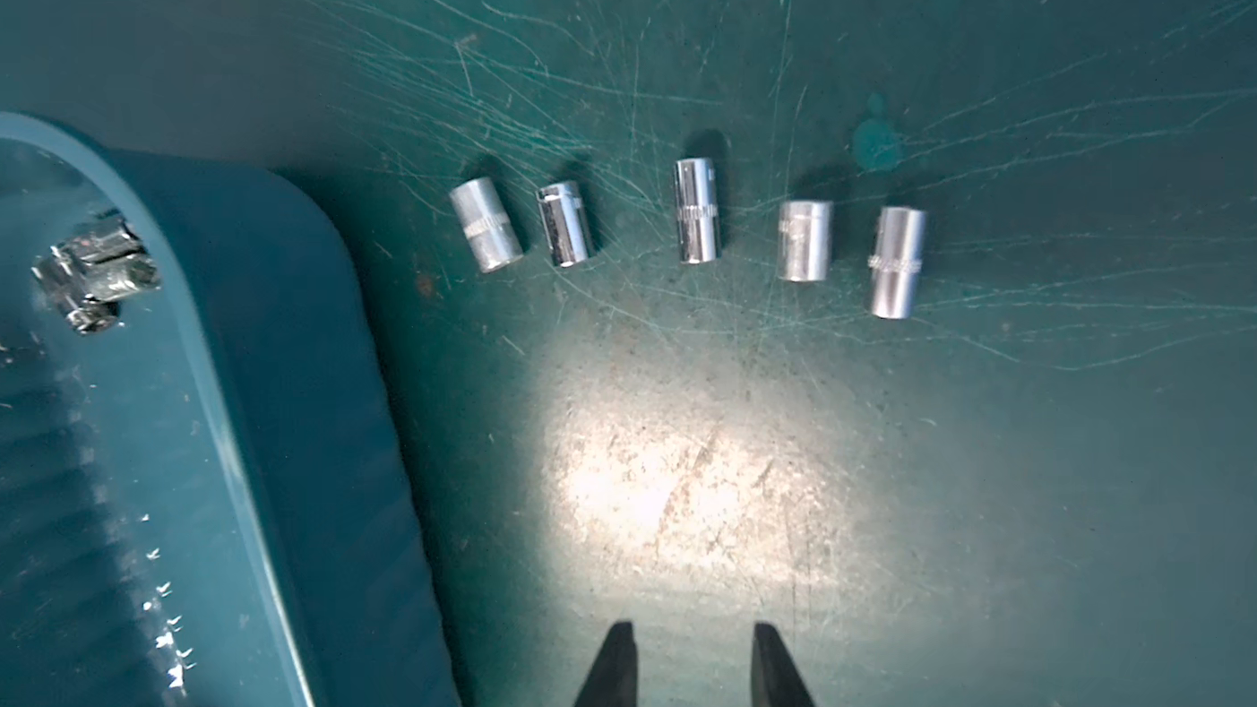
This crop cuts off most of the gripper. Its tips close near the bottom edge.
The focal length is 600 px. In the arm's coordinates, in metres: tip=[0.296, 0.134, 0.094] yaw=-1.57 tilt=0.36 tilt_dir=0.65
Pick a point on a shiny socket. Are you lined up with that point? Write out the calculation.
Shiny socket: pixel (904, 221)
Spot straight below the gripper: (744, 471)
Error right in the picture ≈ 0.038 m
Error up in the picture ≈ 0.067 m
Picture right, in the arm's axes = (cos(yaw), sin(yaw)) = (cos(-1.57), sin(-1.57)) = (0.001, -1.000)
Picture up, in the arm's axes = (-sin(yaw), cos(yaw)) = (1.000, 0.001)
Move = error right · picture right + error up · picture up = 0.038 · (0.001, -1.000) + 0.067 · (1.000, 0.001) = (0.067, -0.038) m
Goal = tip + move = (0.296, 0.134) + (0.067, -0.038) = (0.363, 0.096) m
Length of the move = √(0.067² + (-0.038)²) = 0.077 m
Lined up (within 0.02 m)? 0.077 ≥ 0.02, so no
